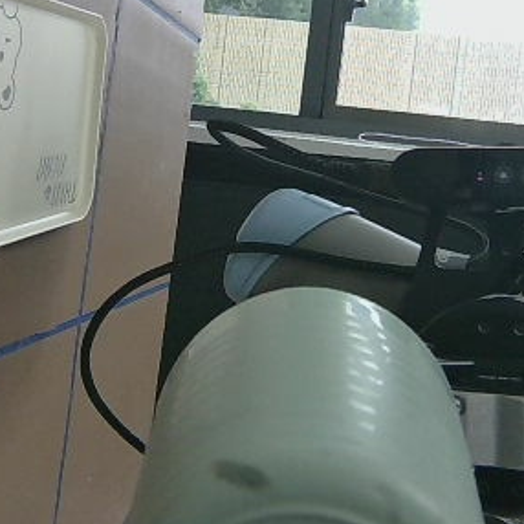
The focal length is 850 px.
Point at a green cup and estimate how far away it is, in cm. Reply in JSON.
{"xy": [305, 455], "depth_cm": 12.2}
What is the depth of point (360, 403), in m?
0.14
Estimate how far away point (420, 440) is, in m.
0.14
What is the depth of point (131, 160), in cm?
110.1
